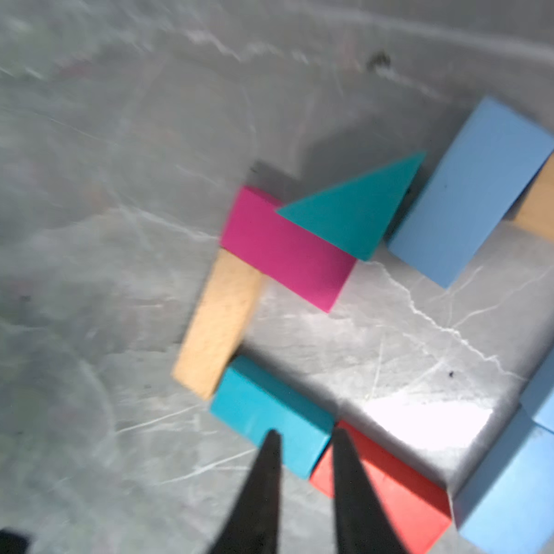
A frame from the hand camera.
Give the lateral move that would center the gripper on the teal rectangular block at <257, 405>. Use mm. 21 millimeters to the left.
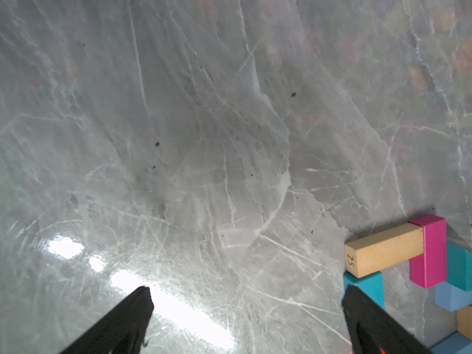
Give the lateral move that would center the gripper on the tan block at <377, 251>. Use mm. 108 millimeters to the right.
